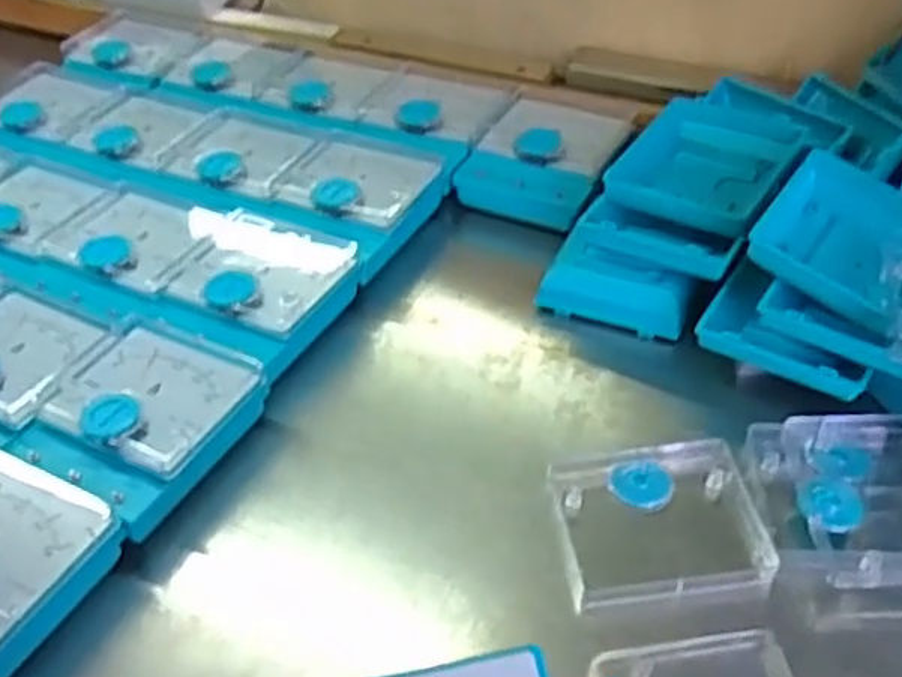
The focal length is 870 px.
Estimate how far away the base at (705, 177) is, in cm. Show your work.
Endpoints: (604, 193), (808, 148)
Real span ≈ 13.7 cm
Apparent span = √((808 − 604)² + (193 − 148)²) = 209 px
Distance = focal length × real span / apparent span = 870 × 13.7 / 209 = 57.0 cm
